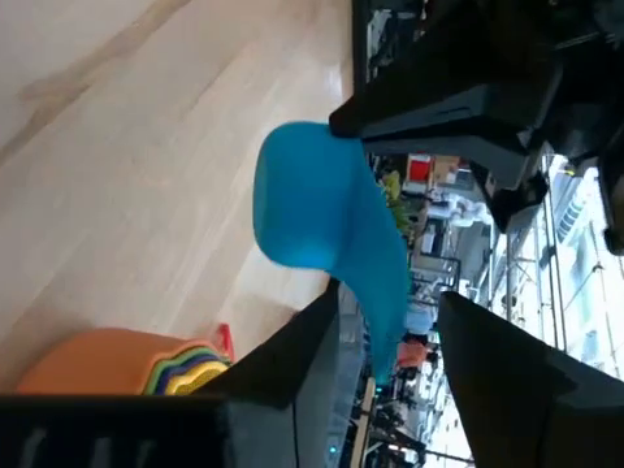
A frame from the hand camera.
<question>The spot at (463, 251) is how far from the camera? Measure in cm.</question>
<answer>412.2 cm.</answer>
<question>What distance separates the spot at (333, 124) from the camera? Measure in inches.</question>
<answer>6.3 in.</answer>
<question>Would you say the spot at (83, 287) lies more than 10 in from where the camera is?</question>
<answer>No.</answer>
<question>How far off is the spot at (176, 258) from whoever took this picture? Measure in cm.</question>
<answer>24.8 cm.</answer>
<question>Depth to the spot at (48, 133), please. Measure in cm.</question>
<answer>15.7 cm.</answer>
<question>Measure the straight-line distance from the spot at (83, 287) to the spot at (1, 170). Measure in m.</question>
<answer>0.060 m.</answer>
